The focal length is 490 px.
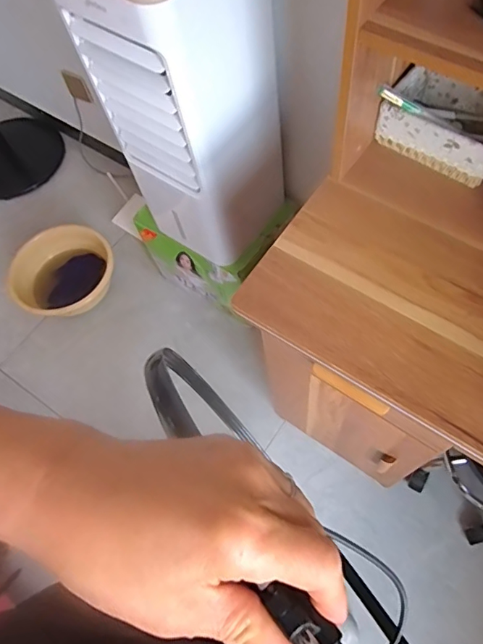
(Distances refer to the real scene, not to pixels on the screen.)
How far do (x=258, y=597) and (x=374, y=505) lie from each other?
1116mm

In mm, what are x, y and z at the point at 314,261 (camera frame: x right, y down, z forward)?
(108, -89, 697)

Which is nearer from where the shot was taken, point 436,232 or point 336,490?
point 436,232

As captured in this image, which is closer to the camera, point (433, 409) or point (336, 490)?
point (433, 409)

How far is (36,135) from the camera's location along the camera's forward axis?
6.077 ft

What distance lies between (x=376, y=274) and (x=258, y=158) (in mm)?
537

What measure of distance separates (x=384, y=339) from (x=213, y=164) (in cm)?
50.3

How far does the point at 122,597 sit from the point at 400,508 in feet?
3.802

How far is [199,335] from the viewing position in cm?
144.4

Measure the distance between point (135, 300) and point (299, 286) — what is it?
928mm

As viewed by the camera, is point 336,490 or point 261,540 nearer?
point 261,540

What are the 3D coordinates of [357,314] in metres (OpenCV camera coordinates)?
(0.160, -0.011, 0.655)

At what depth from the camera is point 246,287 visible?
26.35 inches

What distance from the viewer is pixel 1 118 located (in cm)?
185.5

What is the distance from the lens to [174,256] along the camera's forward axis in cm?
133.0

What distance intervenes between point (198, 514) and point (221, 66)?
30.65 inches

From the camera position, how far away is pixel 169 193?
1.408m

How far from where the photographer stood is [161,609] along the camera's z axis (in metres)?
0.174

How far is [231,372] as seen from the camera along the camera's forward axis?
1392mm

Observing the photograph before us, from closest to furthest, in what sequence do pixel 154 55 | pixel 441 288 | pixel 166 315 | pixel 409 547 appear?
1. pixel 441 288
2. pixel 154 55
3. pixel 409 547
4. pixel 166 315

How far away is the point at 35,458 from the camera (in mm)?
192

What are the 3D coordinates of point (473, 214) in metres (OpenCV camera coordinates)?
(0.343, -0.158, 0.688)

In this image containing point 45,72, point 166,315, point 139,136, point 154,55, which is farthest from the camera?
point 45,72
